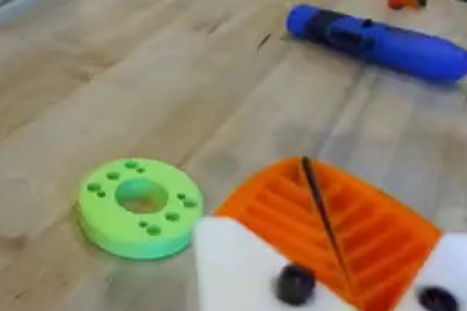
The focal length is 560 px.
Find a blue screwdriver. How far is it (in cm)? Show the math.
Pixel: (380, 40)
Edge pixels: (376, 64), (389, 25)
Apparent size = sqrt((389 - 376)**2 + (64 - 25)**2) = 41 px
Real size ~ 4.4 cm
Depth = focal length * real size / apparent size = 560 * 4.4 / 41 = 60.1 cm
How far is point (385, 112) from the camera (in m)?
0.558
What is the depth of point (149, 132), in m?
0.489
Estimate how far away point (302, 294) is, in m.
0.107
